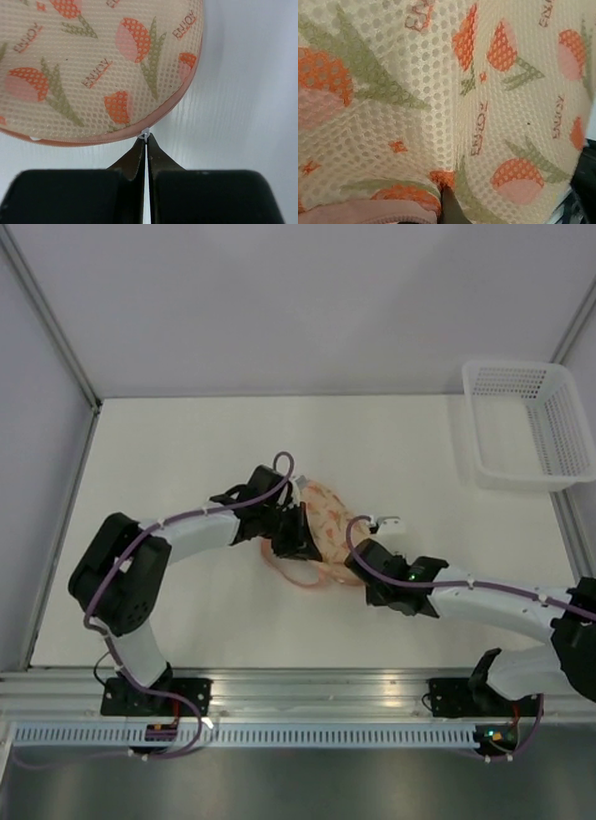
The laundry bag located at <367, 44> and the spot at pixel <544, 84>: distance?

0.103 meters

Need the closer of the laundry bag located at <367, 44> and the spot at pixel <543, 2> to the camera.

the laundry bag located at <367, 44>

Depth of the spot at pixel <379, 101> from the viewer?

0.109 meters

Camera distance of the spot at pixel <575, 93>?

0.195 meters

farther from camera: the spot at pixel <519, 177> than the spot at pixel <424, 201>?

yes

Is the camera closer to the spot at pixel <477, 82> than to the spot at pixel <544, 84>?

yes

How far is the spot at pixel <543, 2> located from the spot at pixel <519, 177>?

0.079 meters

